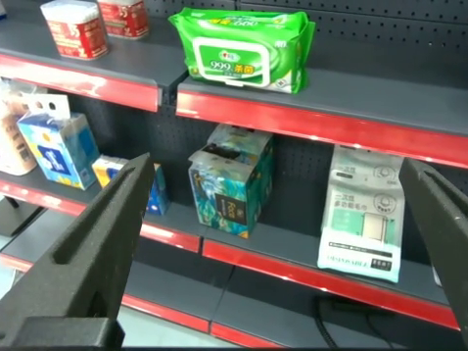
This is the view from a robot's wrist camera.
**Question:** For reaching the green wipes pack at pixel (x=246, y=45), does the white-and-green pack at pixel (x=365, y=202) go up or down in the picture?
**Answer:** up

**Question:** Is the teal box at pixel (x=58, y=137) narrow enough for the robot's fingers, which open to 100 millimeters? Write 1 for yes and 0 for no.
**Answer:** 0

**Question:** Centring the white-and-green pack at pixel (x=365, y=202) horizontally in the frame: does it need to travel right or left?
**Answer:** left

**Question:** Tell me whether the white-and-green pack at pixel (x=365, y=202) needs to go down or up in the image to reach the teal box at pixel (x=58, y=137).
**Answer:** up

